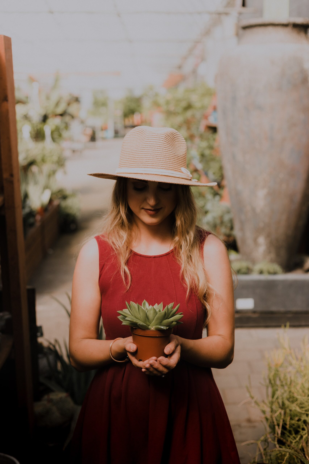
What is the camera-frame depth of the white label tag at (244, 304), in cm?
388.3
